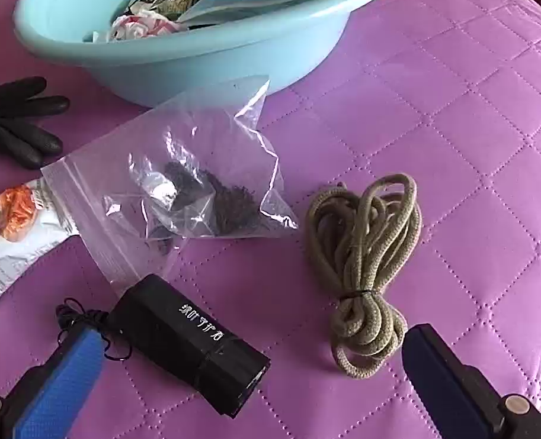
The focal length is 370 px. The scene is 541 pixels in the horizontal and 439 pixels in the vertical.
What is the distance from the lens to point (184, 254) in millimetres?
201

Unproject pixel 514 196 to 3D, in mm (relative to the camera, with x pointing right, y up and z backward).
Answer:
(158, 15, -198)

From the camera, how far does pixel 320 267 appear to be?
0.587 ft

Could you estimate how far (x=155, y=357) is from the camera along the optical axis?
6.28 inches

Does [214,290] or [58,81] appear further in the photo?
[58,81]

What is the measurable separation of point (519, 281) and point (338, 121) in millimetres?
154

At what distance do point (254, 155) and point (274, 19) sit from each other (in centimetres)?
6.5

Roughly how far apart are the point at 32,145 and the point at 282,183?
0.18 meters

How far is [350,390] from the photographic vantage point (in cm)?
16.5

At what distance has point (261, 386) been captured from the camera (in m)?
0.17

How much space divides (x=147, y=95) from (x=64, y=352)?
166 millimetres

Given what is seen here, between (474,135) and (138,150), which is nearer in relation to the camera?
(138,150)

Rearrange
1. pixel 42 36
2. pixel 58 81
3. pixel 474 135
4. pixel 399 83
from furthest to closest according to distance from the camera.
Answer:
pixel 58 81, pixel 399 83, pixel 474 135, pixel 42 36

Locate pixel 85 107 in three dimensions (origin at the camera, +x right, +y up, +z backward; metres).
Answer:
(-0.145, 0.089, -0.251)

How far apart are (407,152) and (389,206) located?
0.05m

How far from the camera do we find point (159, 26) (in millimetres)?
214

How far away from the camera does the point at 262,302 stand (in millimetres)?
188

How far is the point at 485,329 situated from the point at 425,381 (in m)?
0.11

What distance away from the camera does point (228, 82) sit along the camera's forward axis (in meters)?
0.17

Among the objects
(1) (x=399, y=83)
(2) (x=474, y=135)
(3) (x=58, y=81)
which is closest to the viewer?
(2) (x=474, y=135)

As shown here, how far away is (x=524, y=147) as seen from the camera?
0.698 feet

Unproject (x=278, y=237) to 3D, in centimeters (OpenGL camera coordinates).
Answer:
(0.4, -1.0, -20.1)

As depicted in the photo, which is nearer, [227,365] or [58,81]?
[227,365]
